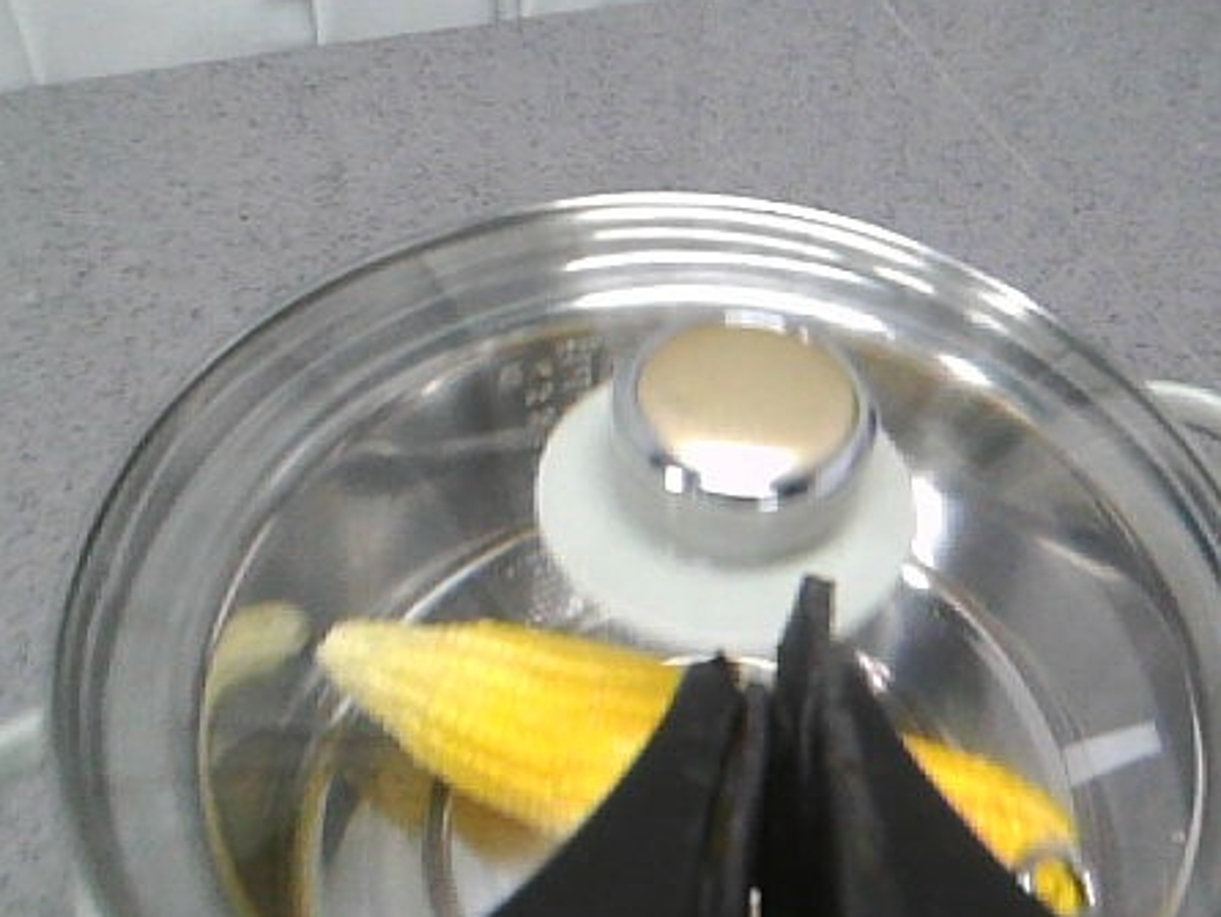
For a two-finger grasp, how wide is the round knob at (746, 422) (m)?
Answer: approximately 0.042 m
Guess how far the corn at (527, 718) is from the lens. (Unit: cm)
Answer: approximately 30.2 cm
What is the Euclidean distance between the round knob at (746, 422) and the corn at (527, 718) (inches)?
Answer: approximately 4.5 in
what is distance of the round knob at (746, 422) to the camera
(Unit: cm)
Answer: approximately 22.2 cm
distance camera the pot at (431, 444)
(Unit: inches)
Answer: approximately 12.8 in
